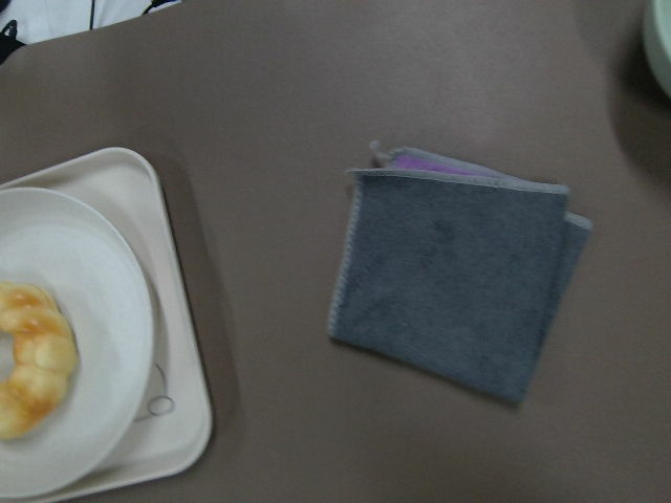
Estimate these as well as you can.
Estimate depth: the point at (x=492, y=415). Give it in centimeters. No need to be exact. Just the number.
28
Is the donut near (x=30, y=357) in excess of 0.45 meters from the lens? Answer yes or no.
no
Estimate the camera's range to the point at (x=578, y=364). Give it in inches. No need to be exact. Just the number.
11
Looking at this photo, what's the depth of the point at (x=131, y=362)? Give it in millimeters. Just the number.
325
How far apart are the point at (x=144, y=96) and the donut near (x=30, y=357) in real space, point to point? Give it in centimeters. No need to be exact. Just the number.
19
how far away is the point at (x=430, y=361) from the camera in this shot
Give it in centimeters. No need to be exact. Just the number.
29
